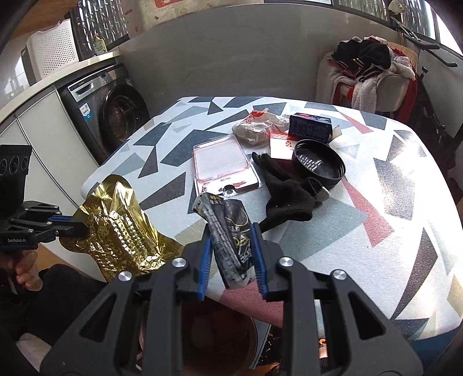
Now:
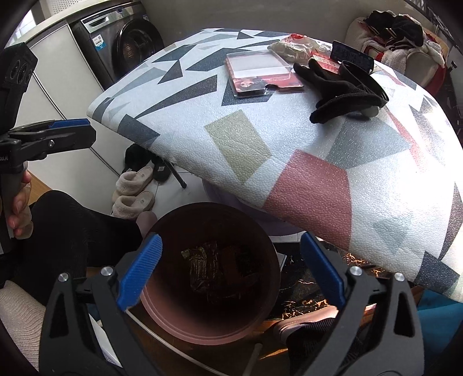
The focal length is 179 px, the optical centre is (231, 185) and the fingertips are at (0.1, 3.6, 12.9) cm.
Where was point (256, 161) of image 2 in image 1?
[212, 270]
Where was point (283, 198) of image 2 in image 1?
[232, 296]
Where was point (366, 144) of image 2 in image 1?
[311, 237]
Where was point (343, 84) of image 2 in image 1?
[287, 187]
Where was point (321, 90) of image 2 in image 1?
[270, 192]
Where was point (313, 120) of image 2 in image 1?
[261, 229]
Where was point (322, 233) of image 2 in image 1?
[263, 318]
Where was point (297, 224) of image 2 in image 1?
[244, 312]
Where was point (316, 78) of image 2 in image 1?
[267, 177]
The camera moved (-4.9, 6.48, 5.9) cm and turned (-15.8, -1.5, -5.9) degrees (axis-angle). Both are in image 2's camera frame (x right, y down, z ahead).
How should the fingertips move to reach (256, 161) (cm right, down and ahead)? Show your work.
Match in image 1: (212, 270)
Lens distortion: too large to triangulate
Depth ~ 16.5 cm
Right of the camera = (x - centre x) * depth / focal length = (256 - 231) * 16.5 / 179 = 2.3 cm
Down from the camera = (y - centre y) * depth / focal length = (161 - 185) * 16.5 / 179 = -2.2 cm
From the fingertips = (right, down, depth) - fingertips = (2.3, -2.2, 16.5) - (0.1, 3.6, 12.9) = (2.2, -5.8, 3.6) cm
Between the fingers? no
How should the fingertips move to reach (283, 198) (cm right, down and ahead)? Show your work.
Match in image 1: (232, 296)
Lens distortion: too large to triangulate
Depth ~ 14.7 cm
Right of the camera = (x - centre x) * depth / focal length = (283 - 231) * 14.7 / 179 = 4.3 cm
Down from the camera = (y - centre y) * depth / focal length = (198 - 185) * 14.7 / 179 = 1.1 cm
From the fingertips = (right, down, depth) - fingertips = (4.3, 1.1, 14.7) - (0.1, 3.6, 12.9) = (4.2, -2.5, 1.8) cm
Between the fingers? no
